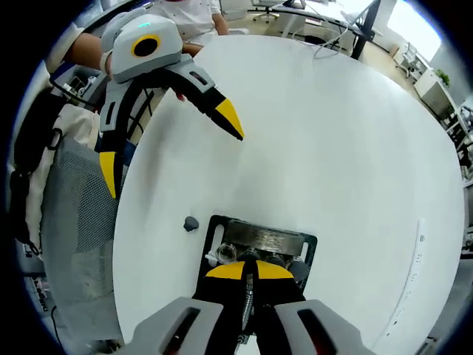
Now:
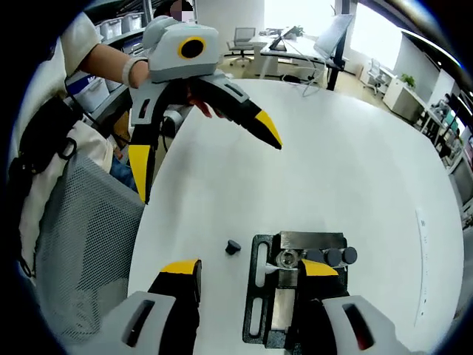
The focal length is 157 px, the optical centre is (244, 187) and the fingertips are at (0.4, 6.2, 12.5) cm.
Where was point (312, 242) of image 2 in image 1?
[262, 241]
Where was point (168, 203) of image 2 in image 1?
[144, 176]
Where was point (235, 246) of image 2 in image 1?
[191, 225]
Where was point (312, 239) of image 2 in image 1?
[263, 237]
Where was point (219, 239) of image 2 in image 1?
[181, 214]
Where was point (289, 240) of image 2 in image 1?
[231, 234]
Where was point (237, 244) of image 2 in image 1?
[195, 221]
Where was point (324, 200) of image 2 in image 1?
[303, 189]
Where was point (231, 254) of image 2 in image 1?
[188, 230]
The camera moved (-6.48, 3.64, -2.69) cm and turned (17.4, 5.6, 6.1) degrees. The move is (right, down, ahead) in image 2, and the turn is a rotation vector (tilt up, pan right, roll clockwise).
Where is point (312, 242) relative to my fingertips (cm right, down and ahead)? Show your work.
Same point in image 1: (262, 241)
Lens distortion: noticeable, but triangulation still works here
Corrected for the turn = (262, 241) rotated by (-17.4, -5.6, -6.1) degrees = (258, 300)
Shift in y = 300 - 242 = 58 px
Pixels from centre = 300 - 187 = 113 px
Depth = (focal length × move down - pixels from centre × move ahead) / shift = (157 × 3.64 - 113 × (-2.69)) / 58 = (571.48 - (-303.97)) / 58 = 875.45 / 58 = 15.1 cm
Right of the camera ≈ 7.4 cm
Down from the camera ≈ 6.0 cm
Offset = (right, down, depth) - fingertips = (7.4, 6.0, 15.1) - (0.4, 6.2, 12.5) = (7.0, -0.2, 2.6) cm
Between the fingers? no
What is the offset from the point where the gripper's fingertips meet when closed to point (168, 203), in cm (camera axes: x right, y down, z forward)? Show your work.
Same point in image 1: (144, 176)
Lens distortion: too large to triangulate
Depth ≈ 23.1 cm
Right of the camera ≈ -12.3 cm
Down from the camera ≈ 2.5 cm
Offset = (right, down, depth) - fingertips = (-12.3, 2.5, 23.1) - (0.4, 6.2, 12.5) = (-12.7, -3.7, 10.6) cm
Between the fingers? no
